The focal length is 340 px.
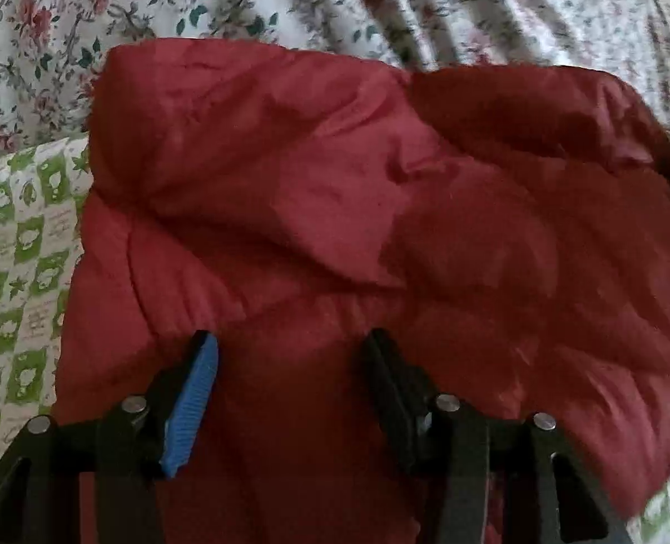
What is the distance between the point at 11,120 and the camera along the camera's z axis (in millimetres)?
194

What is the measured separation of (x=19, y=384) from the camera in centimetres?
16.0

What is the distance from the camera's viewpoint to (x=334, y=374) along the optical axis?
0.354 feet

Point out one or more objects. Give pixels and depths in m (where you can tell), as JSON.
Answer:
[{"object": "green-and-white checked bedcover", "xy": [18, 285], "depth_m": 0.208}, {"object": "red quilted jacket", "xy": [362, 229]}]

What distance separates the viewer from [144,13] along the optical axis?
6.63 inches

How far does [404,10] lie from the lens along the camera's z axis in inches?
9.01

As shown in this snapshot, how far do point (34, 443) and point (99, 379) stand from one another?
4.8 centimetres

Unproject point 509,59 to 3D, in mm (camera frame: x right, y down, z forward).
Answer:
(199, -223, 286)

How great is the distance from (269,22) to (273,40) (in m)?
0.02

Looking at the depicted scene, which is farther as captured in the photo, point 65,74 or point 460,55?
point 460,55

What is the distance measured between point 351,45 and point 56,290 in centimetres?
31.9

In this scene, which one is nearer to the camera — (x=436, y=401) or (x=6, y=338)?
(x=436, y=401)

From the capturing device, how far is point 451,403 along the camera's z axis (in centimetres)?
7.7

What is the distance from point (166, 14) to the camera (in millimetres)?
176

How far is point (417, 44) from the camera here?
257mm

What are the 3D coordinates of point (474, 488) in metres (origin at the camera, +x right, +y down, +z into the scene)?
(0.028, 0.041, 0.052)

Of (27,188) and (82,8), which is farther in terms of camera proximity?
(27,188)

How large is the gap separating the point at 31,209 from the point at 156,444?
0.32m
